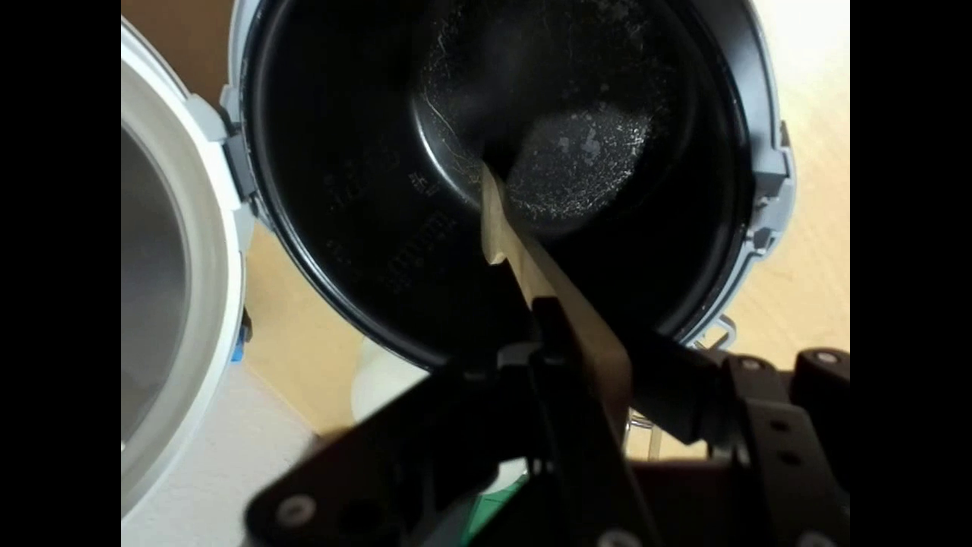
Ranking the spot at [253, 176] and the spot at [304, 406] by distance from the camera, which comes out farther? The spot at [304, 406]
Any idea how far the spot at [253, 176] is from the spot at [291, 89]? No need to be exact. 0.05 meters
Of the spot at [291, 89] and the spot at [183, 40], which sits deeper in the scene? The spot at [183, 40]
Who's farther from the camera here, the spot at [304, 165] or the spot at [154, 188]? The spot at [304, 165]
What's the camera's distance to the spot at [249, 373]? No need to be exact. 0.78 meters
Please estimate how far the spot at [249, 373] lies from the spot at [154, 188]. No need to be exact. 0.57 meters
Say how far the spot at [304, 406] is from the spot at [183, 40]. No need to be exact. 0.50 meters
